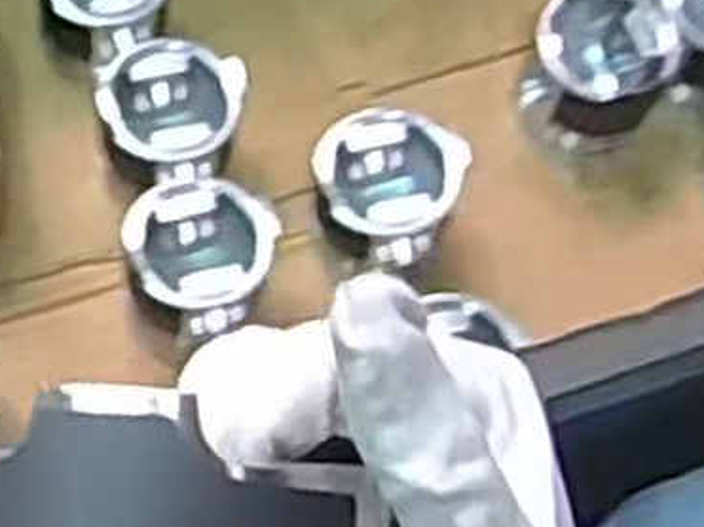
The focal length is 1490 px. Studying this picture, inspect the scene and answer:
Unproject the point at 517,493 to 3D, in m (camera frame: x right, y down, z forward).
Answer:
(0.032, 0.045, 0.300)

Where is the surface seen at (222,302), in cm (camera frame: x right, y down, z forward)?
(-8.6, 2.6, 99.3)

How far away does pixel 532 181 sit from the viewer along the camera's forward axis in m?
1.164

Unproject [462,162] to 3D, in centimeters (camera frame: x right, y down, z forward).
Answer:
(7.3, -6.9, 104.9)

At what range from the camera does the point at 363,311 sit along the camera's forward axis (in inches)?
10.82

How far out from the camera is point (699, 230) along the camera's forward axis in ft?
3.794

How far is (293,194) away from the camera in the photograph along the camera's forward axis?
1.121m

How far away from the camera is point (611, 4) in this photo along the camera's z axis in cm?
112.2

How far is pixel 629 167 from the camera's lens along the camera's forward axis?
1.167 metres

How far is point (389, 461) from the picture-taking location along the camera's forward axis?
279 millimetres

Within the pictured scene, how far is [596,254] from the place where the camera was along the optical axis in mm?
1162

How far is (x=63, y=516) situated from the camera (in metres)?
0.288
